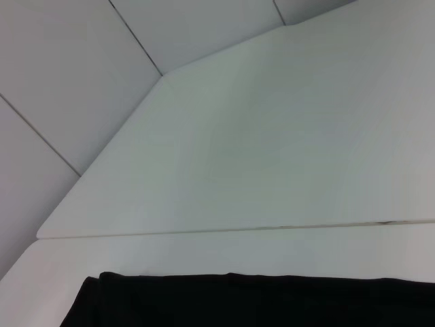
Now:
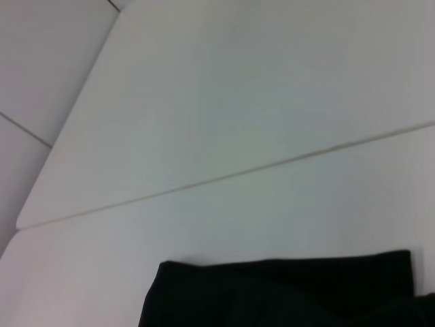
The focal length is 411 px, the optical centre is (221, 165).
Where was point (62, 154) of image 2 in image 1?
[88, 185]
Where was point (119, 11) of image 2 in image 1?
[161, 75]
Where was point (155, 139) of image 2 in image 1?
[162, 189]
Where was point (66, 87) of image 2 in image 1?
[104, 130]
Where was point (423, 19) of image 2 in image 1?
[363, 147]
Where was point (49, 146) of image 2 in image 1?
[79, 175]
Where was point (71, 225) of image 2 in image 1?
[80, 244]
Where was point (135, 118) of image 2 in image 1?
[151, 169]
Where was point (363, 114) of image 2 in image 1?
[305, 206]
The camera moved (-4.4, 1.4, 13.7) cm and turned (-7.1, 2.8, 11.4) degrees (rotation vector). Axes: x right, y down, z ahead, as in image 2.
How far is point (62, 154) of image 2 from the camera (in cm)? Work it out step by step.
Match in image 1: (88, 185)
Lens distortion: small
Without the rotation = (88, 185) rotated by (7.1, -2.8, -11.4) degrees = (68, 163)
Shift in y = 163 - 154 = 9 px, too small to triangulate
Depth by eye: about 74.2 cm
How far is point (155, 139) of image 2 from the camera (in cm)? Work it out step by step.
Match in image 1: (162, 189)
Lens distortion: small
Without the rotation = (162, 189) rotated by (7.1, -2.8, -11.4) degrees = (142, 152)
Shift in x = 142 - 155 = -13 px
Pixels from centre = 142 - 221 = -79 px
Depth = (focal length * move right - pixels from centre * move ahead) / shift = (411 * (-4.4) - (-79) * 13.7) / (-13) = (-1808.4 - (-1082.3)) / (-13) = -726.1 / (-13) = 55.9 cm
